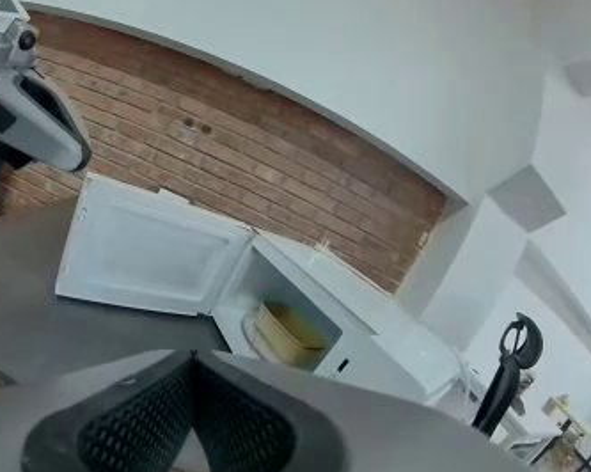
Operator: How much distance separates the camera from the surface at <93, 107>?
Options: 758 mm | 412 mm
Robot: 758 mm
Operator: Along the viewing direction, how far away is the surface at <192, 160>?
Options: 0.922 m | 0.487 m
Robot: 0.922 m
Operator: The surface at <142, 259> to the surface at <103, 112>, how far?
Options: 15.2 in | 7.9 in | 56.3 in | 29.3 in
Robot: 29.3 in
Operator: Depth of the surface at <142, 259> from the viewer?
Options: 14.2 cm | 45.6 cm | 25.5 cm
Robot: 45.6 cm
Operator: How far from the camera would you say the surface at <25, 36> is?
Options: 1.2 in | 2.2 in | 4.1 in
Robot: 4.1 in
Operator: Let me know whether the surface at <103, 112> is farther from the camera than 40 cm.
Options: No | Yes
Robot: Yes
